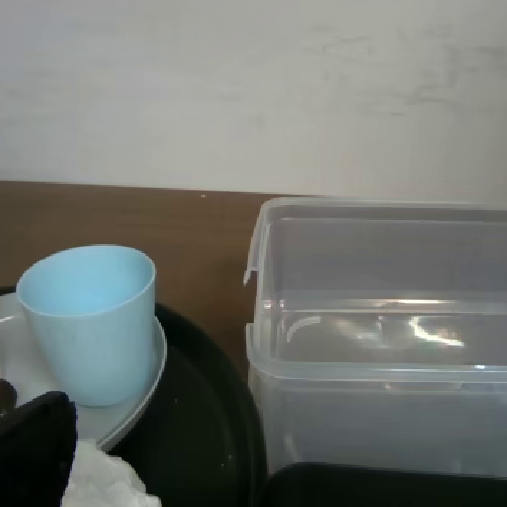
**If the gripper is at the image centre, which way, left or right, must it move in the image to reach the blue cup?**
Left.

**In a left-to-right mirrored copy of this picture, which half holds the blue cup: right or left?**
Right.

